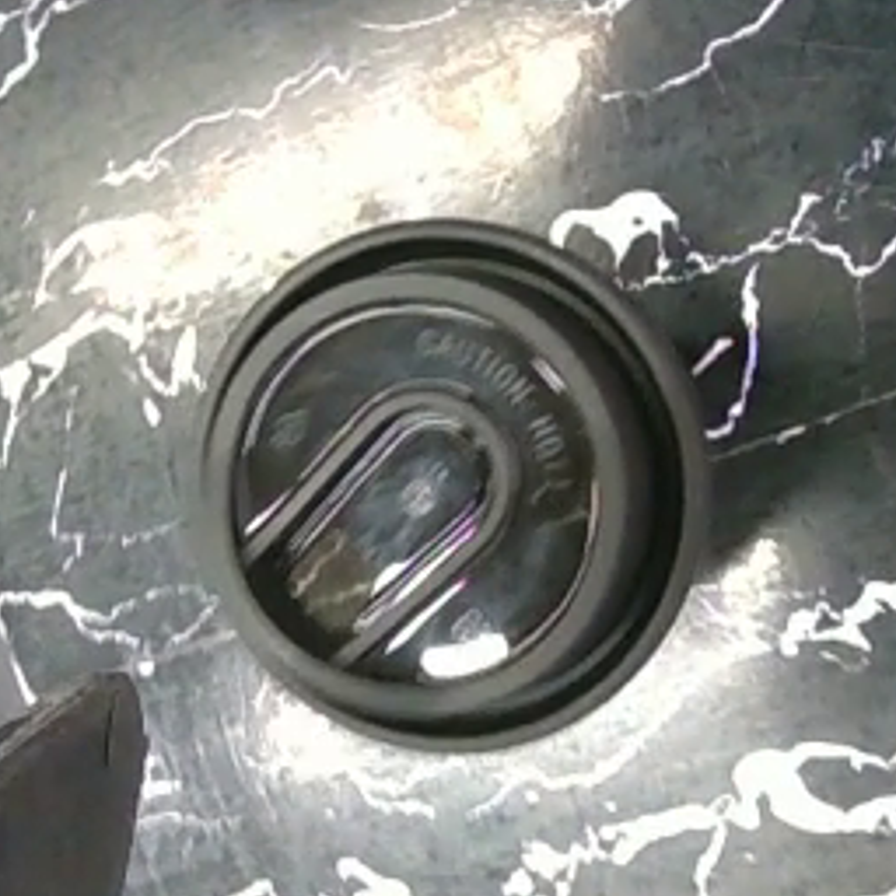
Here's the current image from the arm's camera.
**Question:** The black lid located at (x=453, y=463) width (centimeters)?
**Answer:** ~8 cm

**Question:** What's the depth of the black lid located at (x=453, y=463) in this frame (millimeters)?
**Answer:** ~217 mm

